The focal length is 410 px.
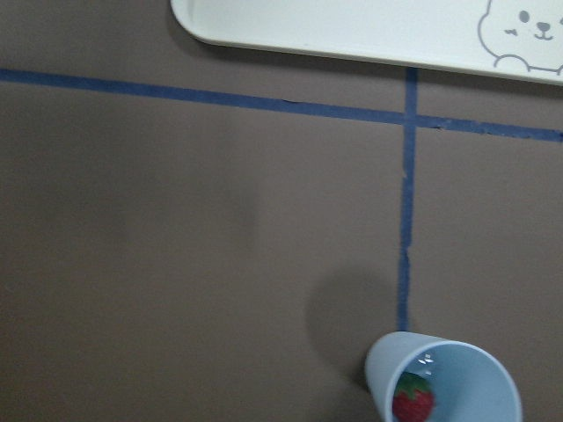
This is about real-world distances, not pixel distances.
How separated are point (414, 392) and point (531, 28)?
307mm

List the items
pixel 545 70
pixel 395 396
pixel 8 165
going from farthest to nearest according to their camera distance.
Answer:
pixel 545 70 > pixel 8 165 > pixel 395 396

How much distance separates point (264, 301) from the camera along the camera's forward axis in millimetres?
309

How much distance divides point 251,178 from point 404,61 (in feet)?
0.50

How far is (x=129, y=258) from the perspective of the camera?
1.009 ft

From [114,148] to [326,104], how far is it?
169mm

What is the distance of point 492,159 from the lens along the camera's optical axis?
1.076 ft

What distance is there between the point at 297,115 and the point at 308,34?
67 mm

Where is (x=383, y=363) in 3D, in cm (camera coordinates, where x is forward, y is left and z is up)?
(25.7, -6.4, -9.4)

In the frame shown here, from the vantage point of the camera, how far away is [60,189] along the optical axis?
310mm

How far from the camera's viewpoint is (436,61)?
0.32m

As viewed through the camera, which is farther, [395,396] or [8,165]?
[8,165]

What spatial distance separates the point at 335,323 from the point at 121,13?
0.29 meters

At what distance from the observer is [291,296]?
31.1 cm

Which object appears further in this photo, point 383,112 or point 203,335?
point 383,112

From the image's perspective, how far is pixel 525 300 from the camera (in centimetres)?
31.9

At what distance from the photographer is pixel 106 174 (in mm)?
312

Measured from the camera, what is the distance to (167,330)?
0.998ft

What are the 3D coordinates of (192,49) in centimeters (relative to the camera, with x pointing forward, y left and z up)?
(32.4, 7.1, 13.0)

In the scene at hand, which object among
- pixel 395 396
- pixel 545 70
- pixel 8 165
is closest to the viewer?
pixel 395 396

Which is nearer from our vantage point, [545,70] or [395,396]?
[395,396]

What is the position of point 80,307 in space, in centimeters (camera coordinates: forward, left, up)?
(30.3, 14.9, -7.0)

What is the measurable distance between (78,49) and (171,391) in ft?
0.89
